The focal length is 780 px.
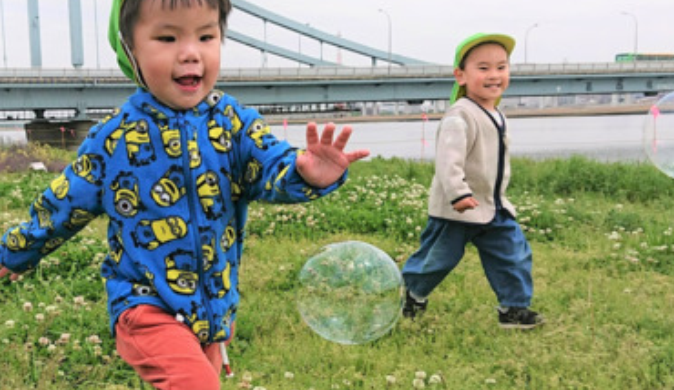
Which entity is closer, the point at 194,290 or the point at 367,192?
the point at 194,290

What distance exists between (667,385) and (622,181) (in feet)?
24.1

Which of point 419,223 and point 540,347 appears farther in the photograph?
point 419,223

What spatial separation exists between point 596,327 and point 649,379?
87 cm

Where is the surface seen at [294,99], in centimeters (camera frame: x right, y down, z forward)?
(-234, -501, 4121)

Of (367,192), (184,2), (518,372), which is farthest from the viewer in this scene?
(367,192)

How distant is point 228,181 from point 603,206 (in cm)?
787

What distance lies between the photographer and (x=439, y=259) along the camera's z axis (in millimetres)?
5527

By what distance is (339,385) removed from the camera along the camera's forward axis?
13.2ft

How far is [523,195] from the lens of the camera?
1039 centimetres

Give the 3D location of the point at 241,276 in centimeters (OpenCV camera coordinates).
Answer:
(-77, 65, 617)

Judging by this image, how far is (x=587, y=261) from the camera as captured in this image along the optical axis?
7.08 m

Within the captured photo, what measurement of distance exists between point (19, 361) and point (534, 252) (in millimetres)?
4998

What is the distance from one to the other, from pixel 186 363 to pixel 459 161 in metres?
3.32

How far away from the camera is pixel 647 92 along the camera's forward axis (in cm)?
4549

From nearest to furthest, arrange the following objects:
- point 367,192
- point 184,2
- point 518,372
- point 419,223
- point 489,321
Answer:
point 184,2, point 518,372, point 489,321, point 419,223, point 367,192

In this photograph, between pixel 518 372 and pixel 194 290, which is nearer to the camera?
pixel 194 290

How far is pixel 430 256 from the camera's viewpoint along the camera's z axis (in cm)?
555

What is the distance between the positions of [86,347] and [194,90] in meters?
2.41

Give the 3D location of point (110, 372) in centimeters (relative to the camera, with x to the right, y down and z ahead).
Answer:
(-127, 100, 418)

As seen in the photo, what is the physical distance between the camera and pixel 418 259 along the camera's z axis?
5736mm

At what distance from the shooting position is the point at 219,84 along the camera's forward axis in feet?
115

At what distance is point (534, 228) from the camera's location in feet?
27.8
